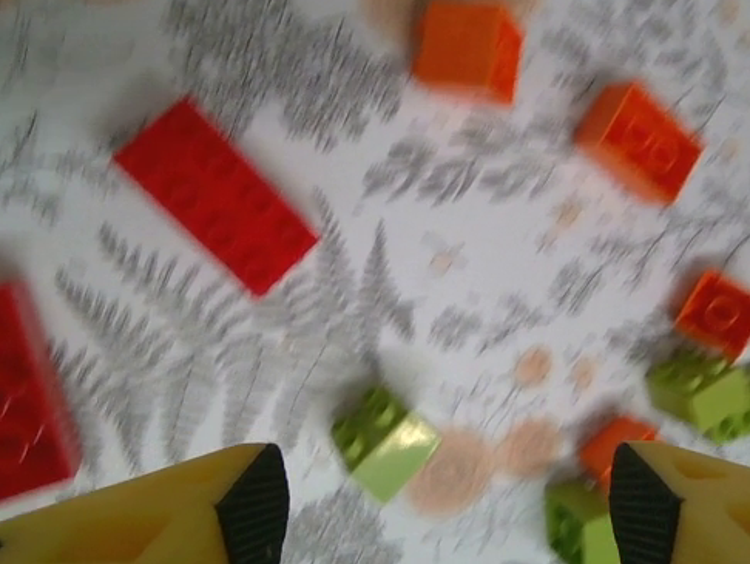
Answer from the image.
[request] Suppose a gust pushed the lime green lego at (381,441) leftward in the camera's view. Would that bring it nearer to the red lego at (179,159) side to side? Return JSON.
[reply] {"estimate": "yes"}
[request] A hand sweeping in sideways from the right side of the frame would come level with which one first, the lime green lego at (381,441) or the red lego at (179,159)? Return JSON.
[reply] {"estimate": "the lime green lego"}
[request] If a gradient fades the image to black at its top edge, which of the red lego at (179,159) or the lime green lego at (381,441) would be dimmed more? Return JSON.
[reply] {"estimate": "the red lego"}
